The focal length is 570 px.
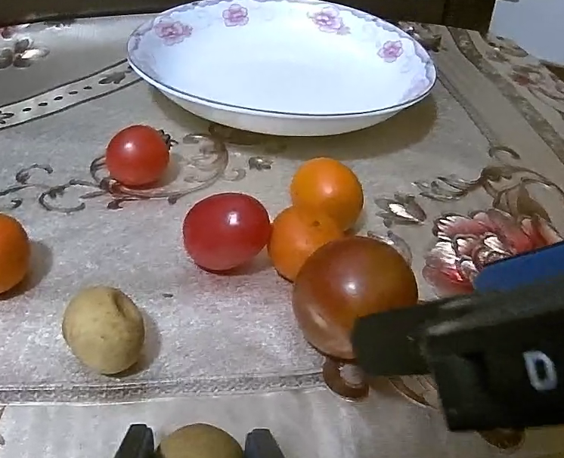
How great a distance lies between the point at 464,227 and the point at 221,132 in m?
0.135

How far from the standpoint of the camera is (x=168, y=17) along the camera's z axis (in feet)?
1.142

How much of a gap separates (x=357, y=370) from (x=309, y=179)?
84 millimetres

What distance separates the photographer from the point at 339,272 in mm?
176

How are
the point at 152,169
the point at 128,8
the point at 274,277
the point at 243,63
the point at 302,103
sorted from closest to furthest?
the point at 274,277 < the point at 152,169 < the point at 302,103 < the point at 243,63 < the point at 128,8

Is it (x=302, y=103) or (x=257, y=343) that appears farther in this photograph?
(x=302, y=103)

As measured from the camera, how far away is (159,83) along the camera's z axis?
0.874 ft

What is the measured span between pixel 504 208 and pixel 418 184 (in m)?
0.046

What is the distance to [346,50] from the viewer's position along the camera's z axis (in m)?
0.368

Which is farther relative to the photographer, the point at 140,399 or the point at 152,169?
the point at 152,169

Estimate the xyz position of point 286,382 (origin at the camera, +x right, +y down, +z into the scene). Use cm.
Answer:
(0.2, 5.0, 18.2)

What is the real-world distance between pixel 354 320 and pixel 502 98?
0.888ft

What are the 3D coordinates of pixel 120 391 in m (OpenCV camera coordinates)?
(-0.052, 0.052, 0.171)

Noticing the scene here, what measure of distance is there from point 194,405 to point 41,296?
7.5 centimetres

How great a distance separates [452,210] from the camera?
0.264 metres

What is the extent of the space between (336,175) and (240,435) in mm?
116

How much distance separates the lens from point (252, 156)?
0.285 m

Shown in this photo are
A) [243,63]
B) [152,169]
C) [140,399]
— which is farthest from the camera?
[243,63]

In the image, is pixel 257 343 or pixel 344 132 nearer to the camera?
pixel 257 343

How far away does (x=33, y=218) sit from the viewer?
0.231m

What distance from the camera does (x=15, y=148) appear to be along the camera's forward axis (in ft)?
0.894

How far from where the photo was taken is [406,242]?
0.244 meters

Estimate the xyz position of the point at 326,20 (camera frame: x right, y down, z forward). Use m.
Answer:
(0.034, -0.148, 0.380)
